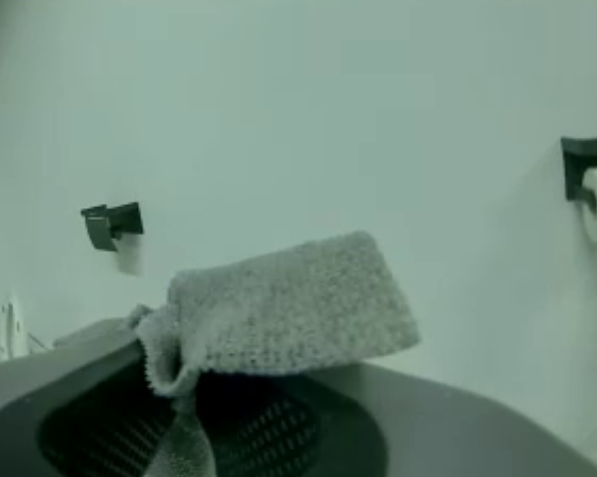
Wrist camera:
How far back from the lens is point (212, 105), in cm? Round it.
67 cm

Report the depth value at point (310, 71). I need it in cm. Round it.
58 cm

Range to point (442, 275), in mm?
602 mm

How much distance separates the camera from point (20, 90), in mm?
994 mm

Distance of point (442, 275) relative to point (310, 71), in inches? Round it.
18 in

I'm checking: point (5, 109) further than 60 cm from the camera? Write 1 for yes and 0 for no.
1

